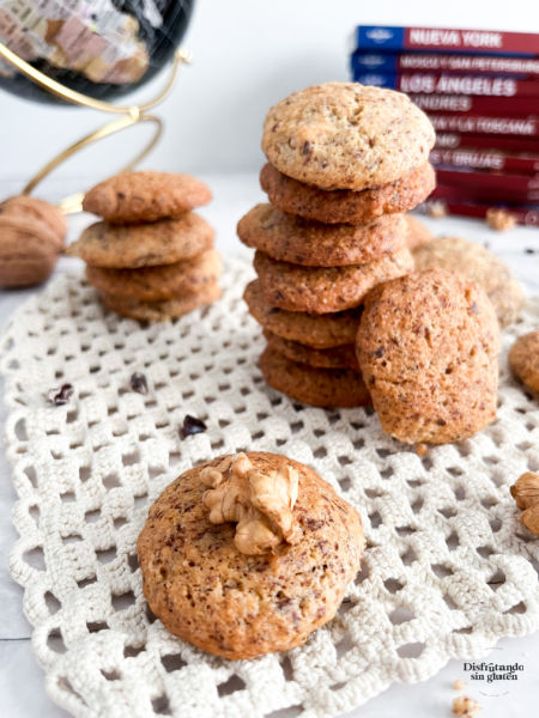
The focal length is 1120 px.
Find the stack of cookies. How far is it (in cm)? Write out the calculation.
Position in the image: (332, 229)
Opposite edges: (296, 399), (361, 85)
Apparent span = sqrt((361 - 296)^2 + (399 - 85)^2) = 321 px
Physical span: about 10.5 cm
Distance from the camera = focal length * physical span / apparent span = 1120 * 10.5 / 321 = 36.6 cm
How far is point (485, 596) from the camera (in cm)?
31.3
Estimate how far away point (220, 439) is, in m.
0.387
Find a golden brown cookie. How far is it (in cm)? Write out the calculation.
Position in the image: (237, 578)
Opposite edges: (144, 580), (362, 530)
Apparent span = sqrt((362 - 144)^2 + (580 - 530)^2) = 224 px
Physical span: about 6.1 cm
Distance from the camera = focal length * physical span / apparent span = 1120 * 6.1 / 224 = 30.5 cm
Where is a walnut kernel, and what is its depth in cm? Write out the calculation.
Position in the image: (253, 503)
Opposite edges: (206, 467), (295, 542)
Apparent span = sqrt((295 - 206)^2 + (542 - 467)^2) = 116 px
Physical span: about 3.2 cm
Distance from the camera = focal length * physical span / apparent span = 1120 * 3.2 / 116 = 30.9 cm
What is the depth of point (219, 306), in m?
0.477
